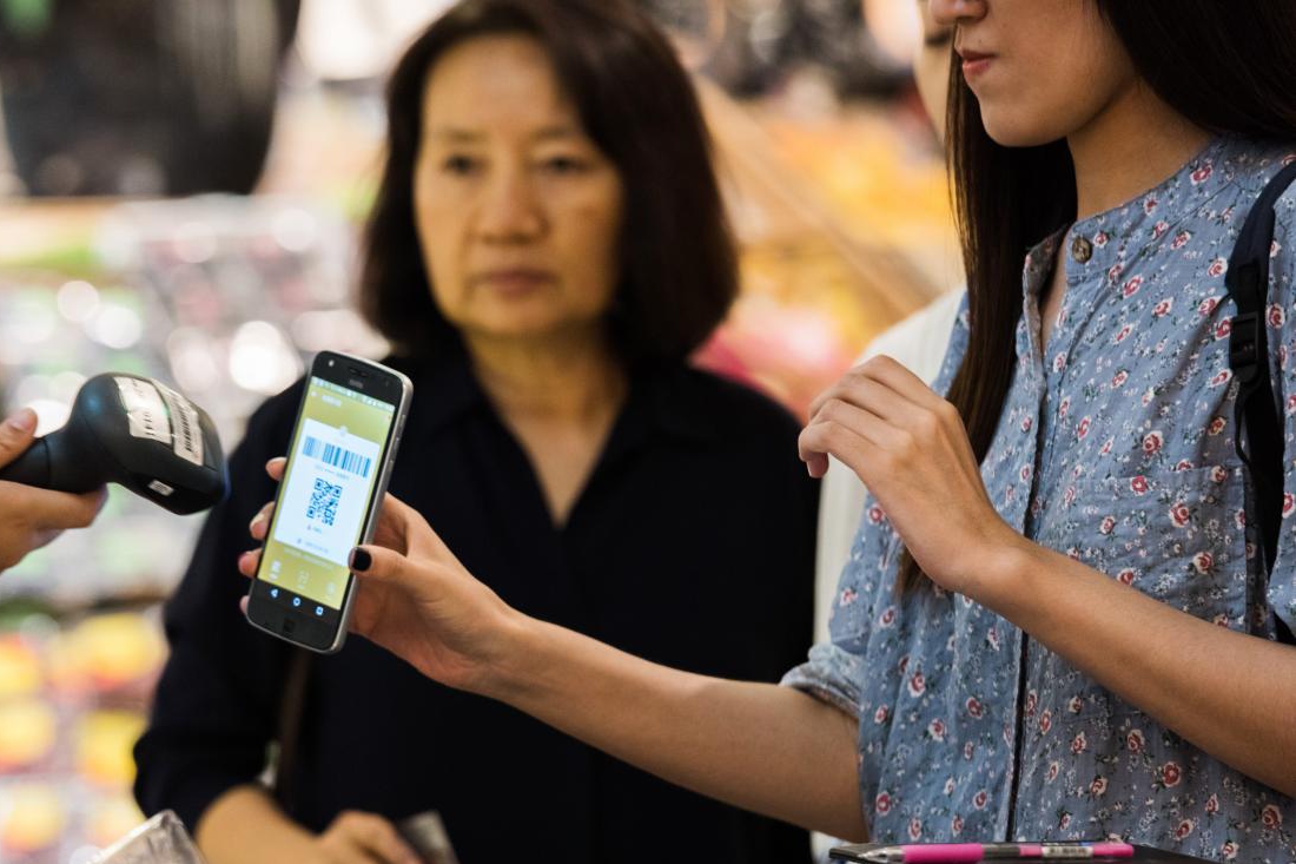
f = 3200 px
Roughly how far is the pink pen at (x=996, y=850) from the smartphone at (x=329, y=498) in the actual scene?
1.5 ft
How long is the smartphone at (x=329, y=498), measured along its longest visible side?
0.5 ft
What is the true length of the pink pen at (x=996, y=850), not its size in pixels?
0.4 ft
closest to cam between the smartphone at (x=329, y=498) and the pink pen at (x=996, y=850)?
The pink pen
